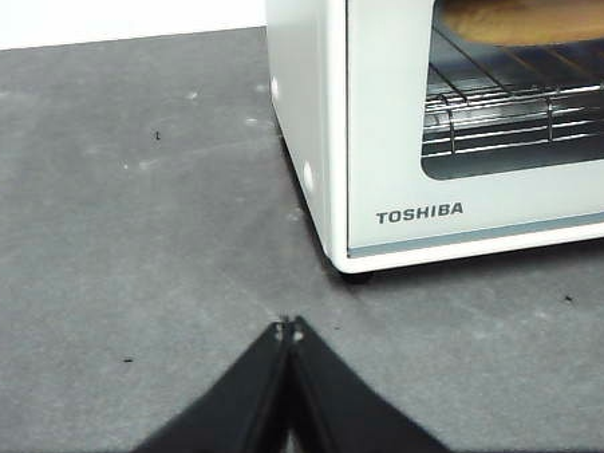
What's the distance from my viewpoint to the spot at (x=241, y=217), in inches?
approximately 15.0 in
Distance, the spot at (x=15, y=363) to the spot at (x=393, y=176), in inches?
approximately 7.8 in
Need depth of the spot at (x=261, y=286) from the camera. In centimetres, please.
approximately 32.5 cm
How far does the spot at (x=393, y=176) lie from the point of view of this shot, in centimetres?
approximately 26.8 cm
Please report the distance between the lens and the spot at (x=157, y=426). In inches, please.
approximately 10.0 in
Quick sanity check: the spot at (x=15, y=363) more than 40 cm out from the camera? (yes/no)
no
